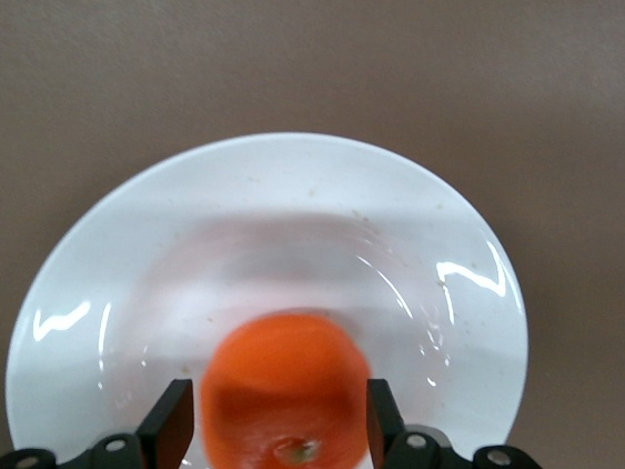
1. What's the depth of point (174, 85) in this frame? No need to be exact. Tell me briefly.
Along the camera's viewing axis, point (174, 85) is 181 millimetres out.
2. Under 80 millimetres from the camera, point (139, 220)? (yes/no)
No.
3. Checking: how far is point (38, 33) from point (174, 85)? No need to be exact. Tell me briefly.
The vector from point (38, 33) to point (174, 85) has a length of 54 millimetres.
4. At what distance from the camera does point (53, 158) appear? No need to be exact. Tell me briefly.
The camera is separated from point (53, 158) by 179 millimetres.
5. Please tell me the depth of point (38, 33) as seen from the camera. No need to be exact. Tell me briefly.
The depth of point (38, 33) is 167 millimetres.
6. Point (53, 158) from point (288, 25), distance? No need to be exact. Tell me briefly.
The 3D distance between point (53, 158) and point (288, 25) comes to 114 millimetres.
7. Depth-wise, point (421, 251) or point (404, 462): which comes first? Tell me briefly.
The nearer to the camera, of point (421, 251) and point (404, 462), is point (404, 462).
8. Distance of point (288, 25) from camera < 100 millimetres? (yes/no)
No.
